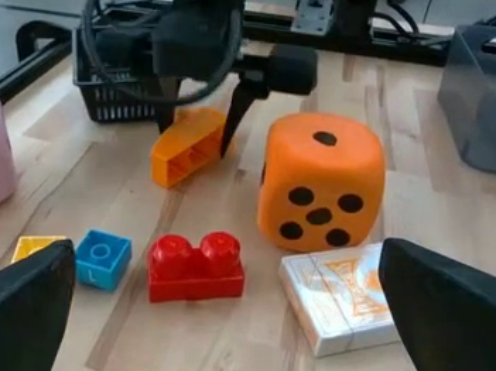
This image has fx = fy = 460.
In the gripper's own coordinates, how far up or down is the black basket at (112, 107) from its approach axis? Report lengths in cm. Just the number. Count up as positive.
-3.7
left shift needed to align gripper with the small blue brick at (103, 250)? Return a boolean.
True
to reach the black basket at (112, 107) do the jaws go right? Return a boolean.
False
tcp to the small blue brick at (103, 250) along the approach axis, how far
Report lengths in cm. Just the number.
18.2
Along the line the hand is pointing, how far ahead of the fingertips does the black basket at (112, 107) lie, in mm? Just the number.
368
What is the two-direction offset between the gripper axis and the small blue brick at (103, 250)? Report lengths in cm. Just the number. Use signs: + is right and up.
-7.1, -9.9
